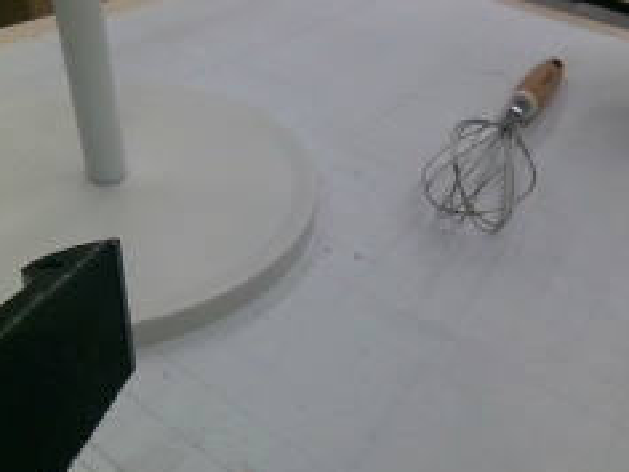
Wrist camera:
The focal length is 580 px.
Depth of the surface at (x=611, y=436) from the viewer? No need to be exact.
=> 21 centimeters
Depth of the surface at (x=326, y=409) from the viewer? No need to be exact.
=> 21 centimeters
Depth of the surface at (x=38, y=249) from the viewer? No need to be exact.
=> 25 centimeters
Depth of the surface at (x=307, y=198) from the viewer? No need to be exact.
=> 29 centimeters
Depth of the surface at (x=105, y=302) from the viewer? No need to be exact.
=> 9 centimeters
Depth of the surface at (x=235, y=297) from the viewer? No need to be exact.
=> 24 centimeters
